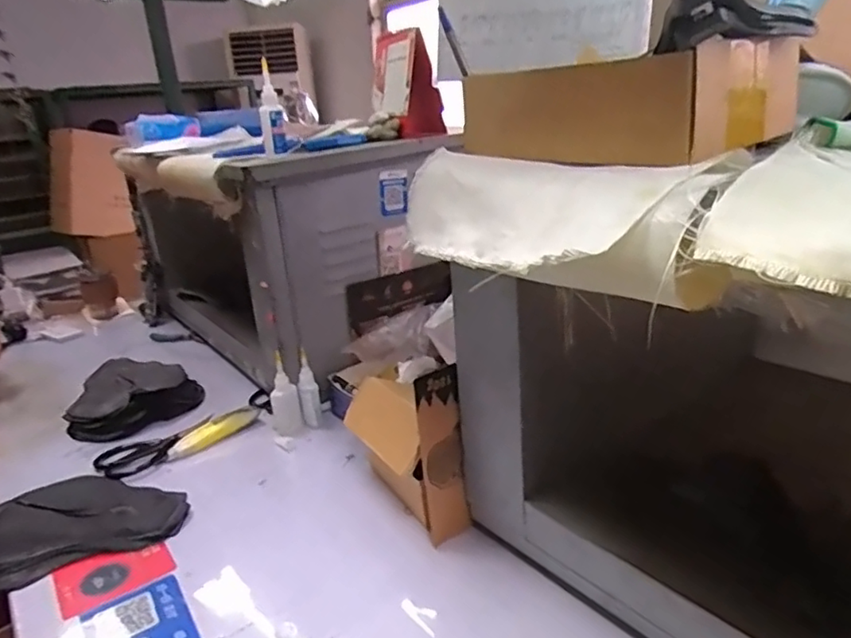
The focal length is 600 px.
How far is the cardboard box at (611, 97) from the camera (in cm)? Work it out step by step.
Edge pixels: (463, 138), (796, 86)
Actual size ≈ 30.4 cm
Apparent size = √((796 − 463)² + (138 − 86)²) = 337 px
Depth = focal length × actual size / apparent size = 600 × 30.4 / 337 = 54.1 cm
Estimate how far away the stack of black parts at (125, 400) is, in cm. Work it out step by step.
Edge pixels: (67, 433), (196, 381)
Actual size ≈ 25.8 cm
Apparent size = √((196 − 67)² + (433 − 381)²) = 139 px
Depth = focal length × actual size / apparent size = 600 × 25.8 / 139 = 111.4 cm
